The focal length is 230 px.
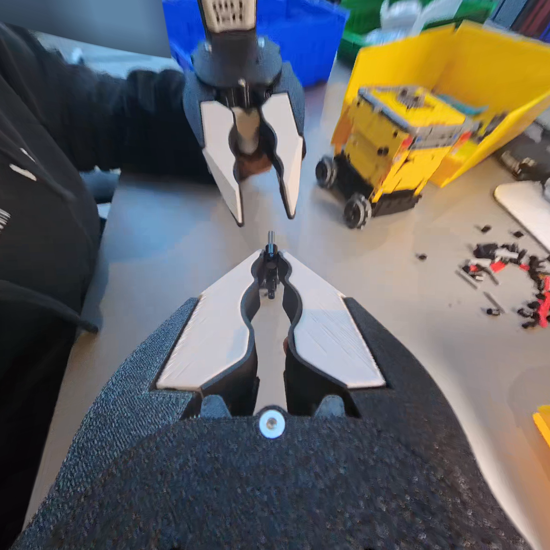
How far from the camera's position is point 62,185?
0.226 meters

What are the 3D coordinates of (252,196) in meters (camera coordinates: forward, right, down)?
(0.308, -0.030, -0.105)

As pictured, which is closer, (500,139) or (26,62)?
(26,62)

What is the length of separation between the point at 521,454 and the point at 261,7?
82.2cm

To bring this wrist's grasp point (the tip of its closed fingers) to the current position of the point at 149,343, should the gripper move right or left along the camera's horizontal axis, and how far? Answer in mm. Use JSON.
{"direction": "left", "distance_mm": 41}

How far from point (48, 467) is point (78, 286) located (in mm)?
138

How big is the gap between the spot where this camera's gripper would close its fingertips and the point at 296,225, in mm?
142

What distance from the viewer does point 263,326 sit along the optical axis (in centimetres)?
21.7

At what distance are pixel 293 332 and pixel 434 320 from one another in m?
0.211

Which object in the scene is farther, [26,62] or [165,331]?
[26,62]

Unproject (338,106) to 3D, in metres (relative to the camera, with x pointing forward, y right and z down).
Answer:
(0.448, 0.123, -0.328)

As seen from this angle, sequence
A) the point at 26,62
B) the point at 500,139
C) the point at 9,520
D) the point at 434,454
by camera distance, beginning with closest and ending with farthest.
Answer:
the point at 434,454 → the point at 9,520 → the point at 26,62 → the point at 500,139

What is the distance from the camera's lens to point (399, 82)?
0.408 meters

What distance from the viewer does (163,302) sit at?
0.226m

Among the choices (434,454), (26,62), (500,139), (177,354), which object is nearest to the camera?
(434,454)

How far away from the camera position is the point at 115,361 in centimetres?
19.6

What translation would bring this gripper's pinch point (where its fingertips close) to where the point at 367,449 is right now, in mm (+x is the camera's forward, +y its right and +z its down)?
(-105, 19, 50)

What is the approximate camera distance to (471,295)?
243mm

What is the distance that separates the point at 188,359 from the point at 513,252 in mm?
366

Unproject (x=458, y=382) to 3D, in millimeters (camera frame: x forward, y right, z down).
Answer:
(198, 157, 92)

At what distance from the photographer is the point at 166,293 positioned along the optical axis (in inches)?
9.08

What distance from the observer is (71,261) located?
212 millimetres

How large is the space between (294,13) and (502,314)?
0.703 meters

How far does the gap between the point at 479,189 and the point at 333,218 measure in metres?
0.231

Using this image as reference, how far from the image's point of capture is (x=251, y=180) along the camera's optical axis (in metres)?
0.325

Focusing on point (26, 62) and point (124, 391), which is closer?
point (124, 391)

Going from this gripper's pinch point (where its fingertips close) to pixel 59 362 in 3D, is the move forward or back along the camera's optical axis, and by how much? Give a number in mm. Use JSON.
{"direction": "forward", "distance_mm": 38}
